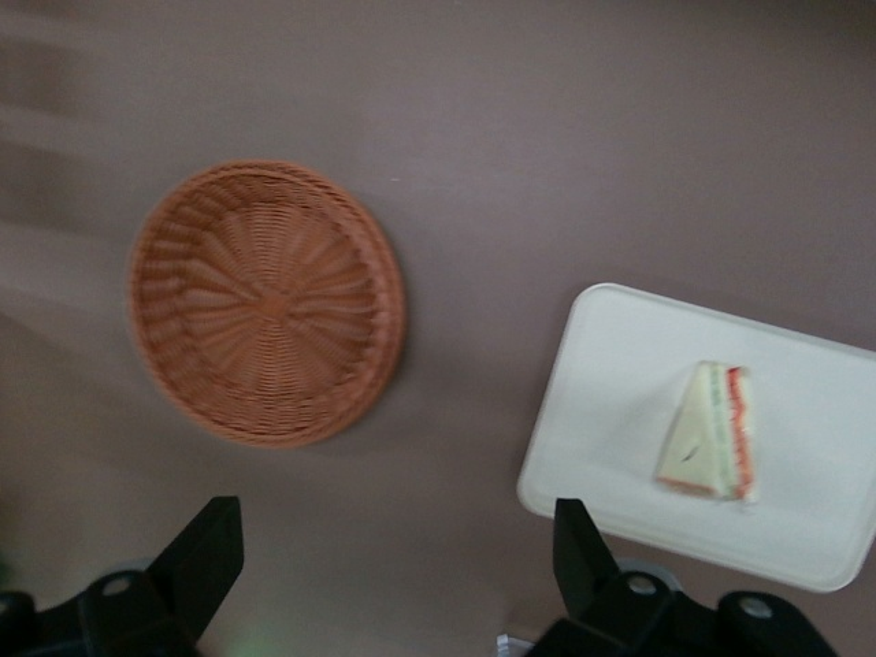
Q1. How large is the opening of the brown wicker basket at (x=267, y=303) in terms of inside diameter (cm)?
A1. Roughly 27.2 centimetres.

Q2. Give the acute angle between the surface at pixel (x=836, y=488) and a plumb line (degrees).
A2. Roughly 89 degrees.

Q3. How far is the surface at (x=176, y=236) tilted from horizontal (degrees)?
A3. Roughly 55 degrees.

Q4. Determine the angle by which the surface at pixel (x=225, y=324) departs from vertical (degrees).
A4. Roughly 89 degrees.

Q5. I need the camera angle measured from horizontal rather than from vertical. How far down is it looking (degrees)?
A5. Roughly 81 degrees.

